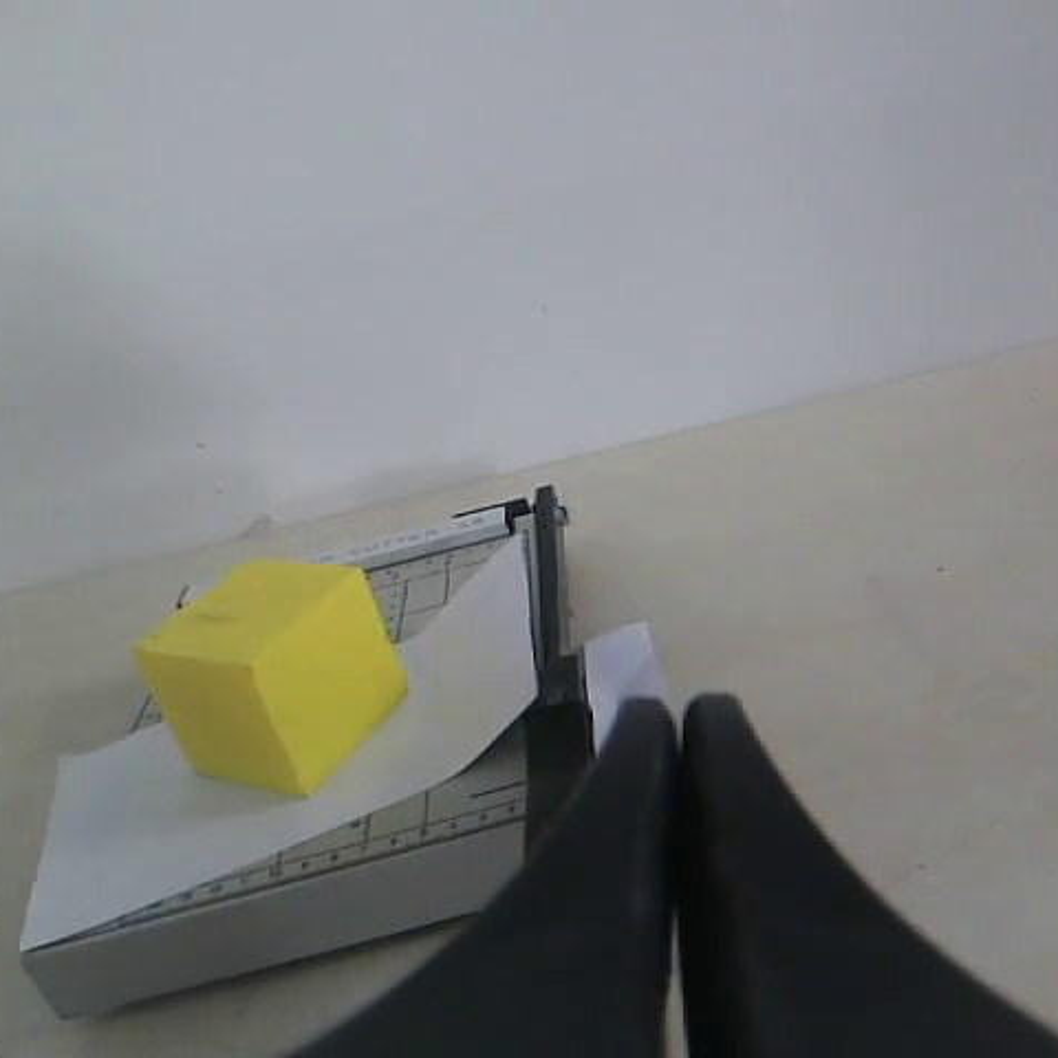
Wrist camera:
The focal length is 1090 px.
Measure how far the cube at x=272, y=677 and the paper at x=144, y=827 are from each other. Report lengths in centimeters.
Estimated: 8.2 cm.
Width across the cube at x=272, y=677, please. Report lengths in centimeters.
It measures about 9.0 cm.
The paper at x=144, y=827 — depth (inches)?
Approximately 16.0 in.
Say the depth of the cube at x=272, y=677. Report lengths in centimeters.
38.5 cm from the camera.
